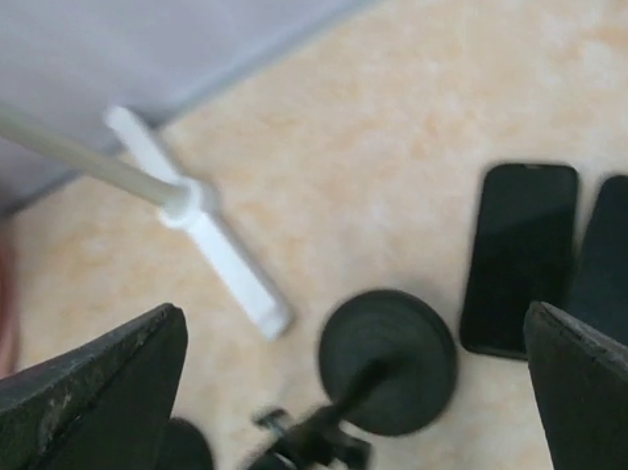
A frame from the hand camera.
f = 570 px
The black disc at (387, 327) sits 30.2 centimetres from the gripper's fingertips.
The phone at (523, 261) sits 29.7 centimetres from the gripper's fingertips.
